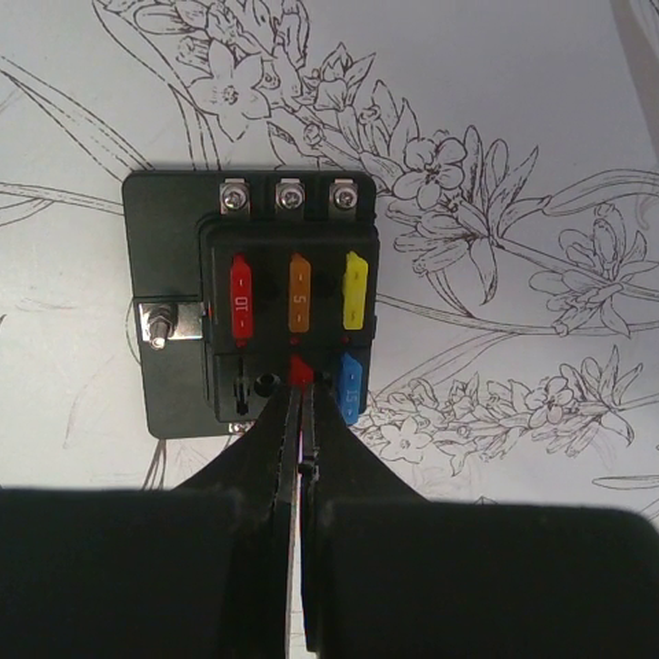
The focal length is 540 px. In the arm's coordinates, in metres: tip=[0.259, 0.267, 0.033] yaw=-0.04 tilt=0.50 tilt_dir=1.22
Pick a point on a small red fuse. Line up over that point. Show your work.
Small red fuse: at (301, 368)
Spot straight below the gripper: (274, 351)
Error right in the image ≈ 0.005 m
Error up in the image ≈ 0.005 m, after correcting for the viewing angle (in raw pixels, the point is below the landing spot)
Image right, in the arm's axes = (cos(yaw), sin(yaw)) = (cos(-0.04), sin(-0.04)) = (0.999, -0.040)
Image up, in the arm's axes = (-sin(yaw), cos(yaw)) = (0.040, 0.999)
Move = error right × image right + error up × image up = 0.005 × (0.999, -0.040) + 0.005 × (0.040, 0.999) = (0.005, 0.005) m
Goal = tip + move = (0.259, 0.267) + (0.005, 0.005) = (0.264, 0.272) m
Length of the move = √(0.005² + 0.005²) = 0.007 m
Lined up already (within 0.02 m)? 0.007 < 0.02, so yes
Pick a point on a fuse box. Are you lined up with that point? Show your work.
Fuse box: at (173, 345)
Spot straight below the gripper: (274, 351)
Error right in the image ≈ -0.031 m
Error up in the image ≈ 0.007 m
Image right, in the arm's axes = (cos(yaw), sin(yaw)) = (cos(-0.04), sin(-0.04)) = (0.999, -0.040)
Image up, in the arm's axes = (-sin(yaw), cos(yaw)) = (0.040, 0.999)
Move = error right × image right + error up × image up = -0.031 × (0.999, -0.040) + 0.007 × (0.040, 0.999) = (-0.031, 0.008) m
Goal = tip + move = (0.259, 0.267) + (-0.031, 0.008) = (0.228, 0.275) m
Length of the move = √((-0.031)² + 0.008²) = 0.032 m
Lined up (within 0.02 m)? 0.032 ≥ 0.02, so no
